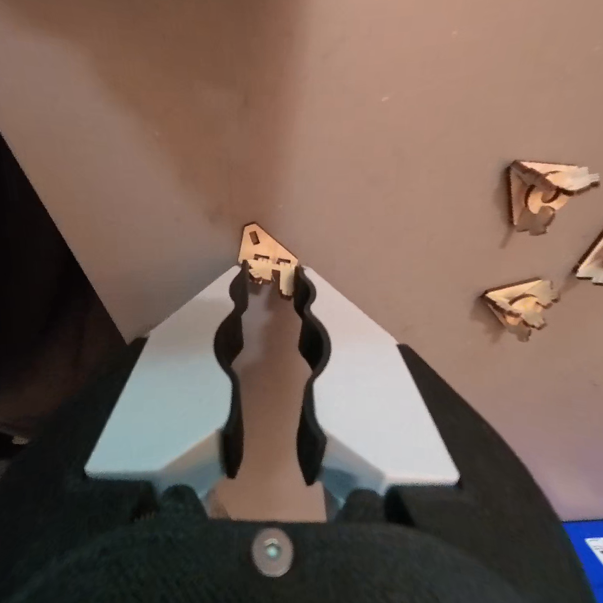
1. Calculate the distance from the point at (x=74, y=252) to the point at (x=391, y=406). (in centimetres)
14 cm.
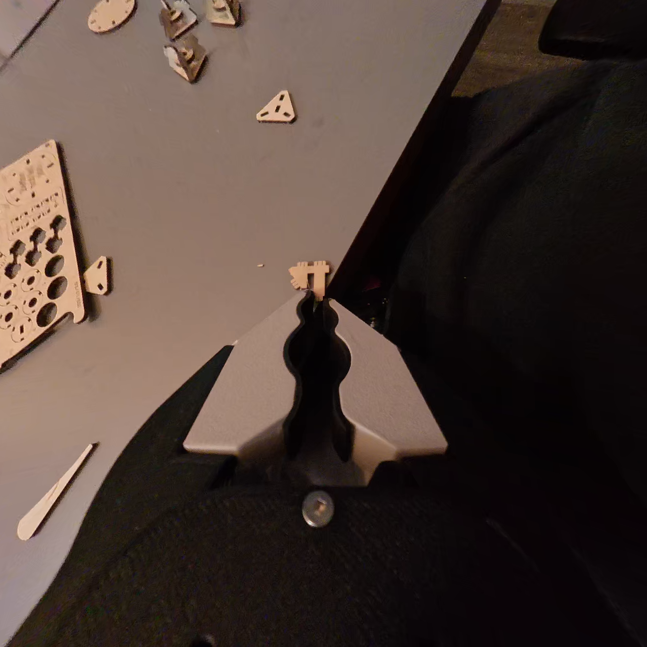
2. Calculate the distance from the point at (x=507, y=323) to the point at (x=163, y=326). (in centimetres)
19 cm.
